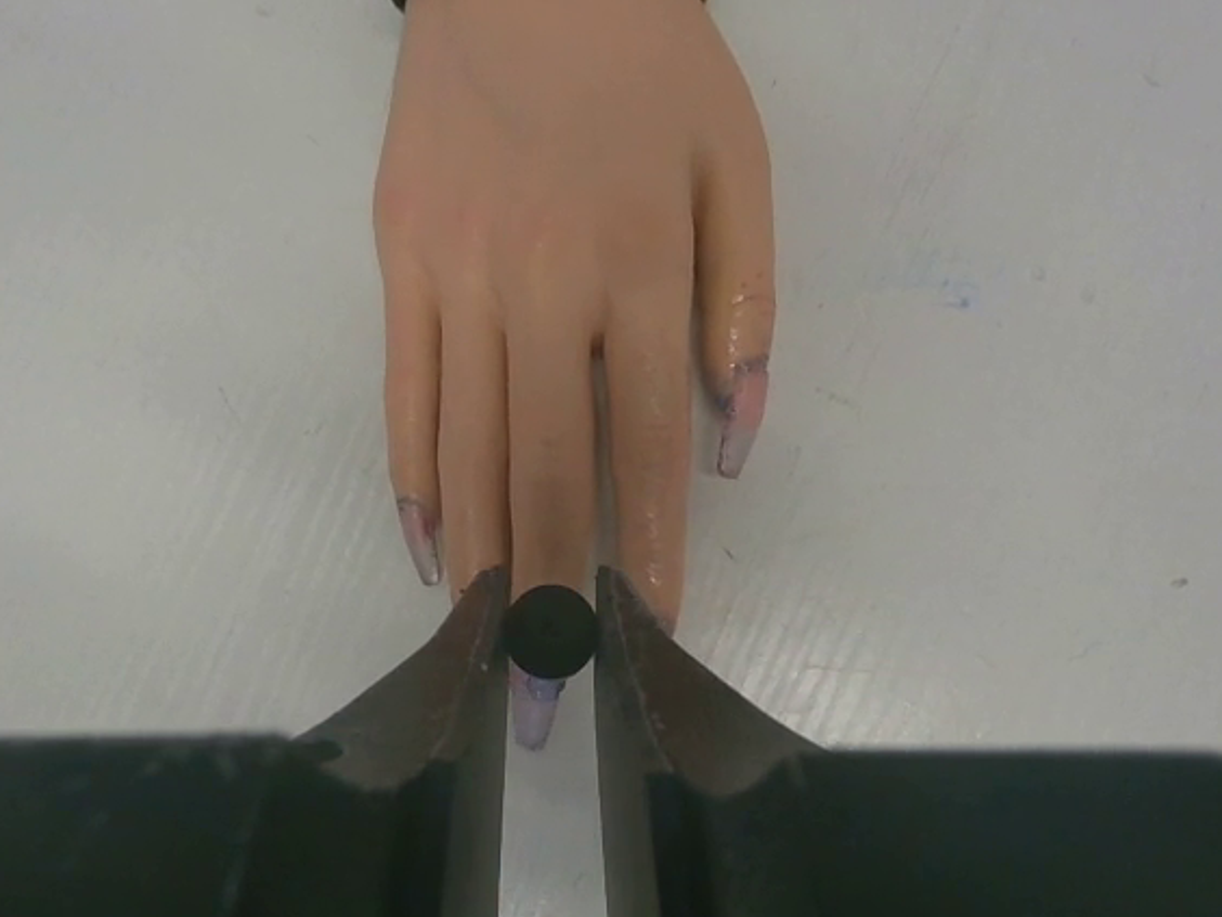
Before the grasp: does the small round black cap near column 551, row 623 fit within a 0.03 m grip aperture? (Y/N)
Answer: Y
